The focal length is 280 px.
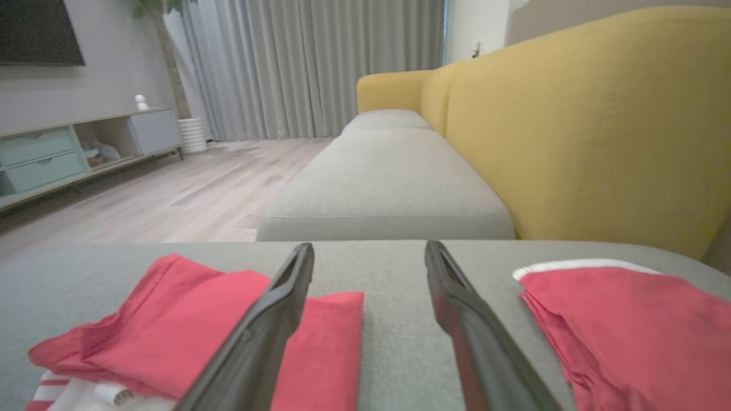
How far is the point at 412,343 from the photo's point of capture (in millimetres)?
223

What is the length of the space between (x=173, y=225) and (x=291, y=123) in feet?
8.355

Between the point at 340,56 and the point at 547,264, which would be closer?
the point at 547,264

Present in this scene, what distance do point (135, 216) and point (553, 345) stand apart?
6.287 ft

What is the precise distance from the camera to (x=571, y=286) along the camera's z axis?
235mm

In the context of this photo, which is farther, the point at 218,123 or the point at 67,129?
the point at 218,123

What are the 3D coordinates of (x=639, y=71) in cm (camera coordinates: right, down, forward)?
(38.7, -22.2, 37.5)

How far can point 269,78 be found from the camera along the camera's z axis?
3355 mm

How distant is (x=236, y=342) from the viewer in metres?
0.067

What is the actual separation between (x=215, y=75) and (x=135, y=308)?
405.3 centimetres

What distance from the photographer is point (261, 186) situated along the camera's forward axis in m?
1.879

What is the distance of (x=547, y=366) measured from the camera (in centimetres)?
20.2

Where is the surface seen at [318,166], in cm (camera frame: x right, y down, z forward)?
(-14.1, -18.6, 84.3)

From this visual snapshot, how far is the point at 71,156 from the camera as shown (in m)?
1.715

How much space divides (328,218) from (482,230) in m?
0.312

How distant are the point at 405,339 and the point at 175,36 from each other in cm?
424.8

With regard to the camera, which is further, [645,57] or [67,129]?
[67,129]

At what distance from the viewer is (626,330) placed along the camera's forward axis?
190 millimetres

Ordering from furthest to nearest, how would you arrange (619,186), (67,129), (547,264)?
1. (67,129)
2. (619,186)
3. (547,264)

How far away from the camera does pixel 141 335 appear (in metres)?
0.194

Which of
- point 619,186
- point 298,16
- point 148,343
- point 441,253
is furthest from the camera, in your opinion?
point 298,16

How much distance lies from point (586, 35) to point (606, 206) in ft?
0.957

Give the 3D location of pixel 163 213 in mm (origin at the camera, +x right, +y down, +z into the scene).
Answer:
(-1119, -80, 1530)
